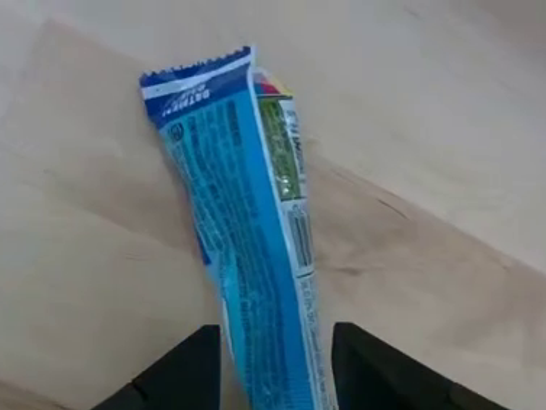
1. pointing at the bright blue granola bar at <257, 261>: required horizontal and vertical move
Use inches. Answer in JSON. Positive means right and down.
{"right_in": -0.2, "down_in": -0.5}
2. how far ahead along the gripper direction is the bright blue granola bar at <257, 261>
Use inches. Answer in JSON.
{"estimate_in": 0.8}
